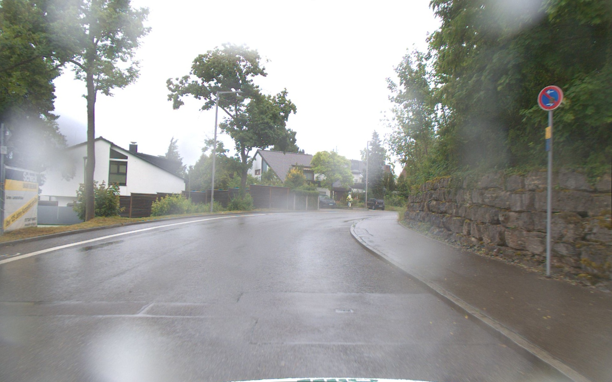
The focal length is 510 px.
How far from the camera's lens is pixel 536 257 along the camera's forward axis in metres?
10.1

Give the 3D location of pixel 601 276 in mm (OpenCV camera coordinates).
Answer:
(4670, 1355, 8265)

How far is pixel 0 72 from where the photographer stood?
620 inches

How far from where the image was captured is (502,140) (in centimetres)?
1502

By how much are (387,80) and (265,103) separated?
51.9ft

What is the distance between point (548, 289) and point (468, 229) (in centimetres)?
692

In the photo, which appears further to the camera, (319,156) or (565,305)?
(319,156)

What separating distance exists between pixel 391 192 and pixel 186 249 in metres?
67.7

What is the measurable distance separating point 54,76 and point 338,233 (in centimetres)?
1173

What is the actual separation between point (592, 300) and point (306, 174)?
53.3 m

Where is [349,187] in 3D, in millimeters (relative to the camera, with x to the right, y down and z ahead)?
(4995, 7, 67264)

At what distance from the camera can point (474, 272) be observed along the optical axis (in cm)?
937

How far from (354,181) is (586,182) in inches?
2221

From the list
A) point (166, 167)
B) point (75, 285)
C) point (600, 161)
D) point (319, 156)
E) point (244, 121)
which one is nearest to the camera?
point (75, 285)

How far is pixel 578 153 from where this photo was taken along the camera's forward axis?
10.8 m

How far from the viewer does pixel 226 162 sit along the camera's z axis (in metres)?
41.2

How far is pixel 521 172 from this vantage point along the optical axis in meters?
11.6

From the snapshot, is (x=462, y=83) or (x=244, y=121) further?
(x=244, y=121)

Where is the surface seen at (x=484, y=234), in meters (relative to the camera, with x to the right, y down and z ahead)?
(4.47, 1.13, 13.23)

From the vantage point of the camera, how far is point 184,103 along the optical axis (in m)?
41.0

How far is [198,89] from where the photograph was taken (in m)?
40.6

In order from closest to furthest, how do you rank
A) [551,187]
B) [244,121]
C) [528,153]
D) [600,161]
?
[600,161] < [551,187] < [528,153] < [244,121]

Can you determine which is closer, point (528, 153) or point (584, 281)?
point (584, 281)
